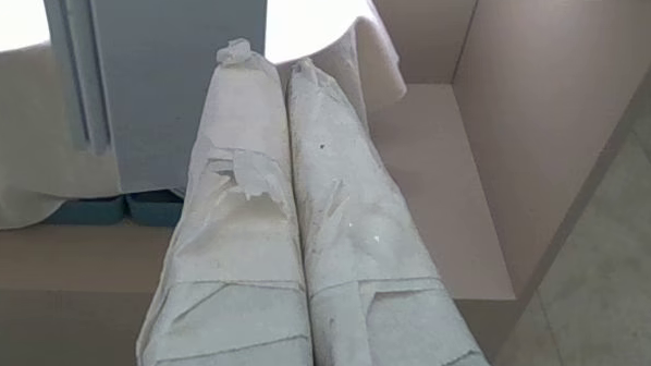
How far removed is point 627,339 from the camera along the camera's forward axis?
1.265 metres

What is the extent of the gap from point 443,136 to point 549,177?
0.244m

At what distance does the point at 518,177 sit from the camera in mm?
792

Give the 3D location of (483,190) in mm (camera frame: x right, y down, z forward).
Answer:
(187, 6, 896)

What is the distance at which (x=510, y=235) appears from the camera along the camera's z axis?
2.696ft

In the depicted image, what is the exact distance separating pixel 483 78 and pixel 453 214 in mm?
172

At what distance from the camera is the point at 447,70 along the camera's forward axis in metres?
1.014

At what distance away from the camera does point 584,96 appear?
2.130 feet

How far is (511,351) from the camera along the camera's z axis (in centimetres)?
121.8

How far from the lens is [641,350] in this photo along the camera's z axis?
1.258 m

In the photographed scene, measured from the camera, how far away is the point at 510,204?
820 mm

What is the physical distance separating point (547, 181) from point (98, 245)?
0.473 meters

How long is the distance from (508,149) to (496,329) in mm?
206

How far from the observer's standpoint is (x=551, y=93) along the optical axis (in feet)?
2.336

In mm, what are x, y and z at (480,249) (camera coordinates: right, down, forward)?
(171, 73, 842)

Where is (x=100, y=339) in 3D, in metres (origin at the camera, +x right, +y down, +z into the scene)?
(-0.266, 0.184, 0.822)
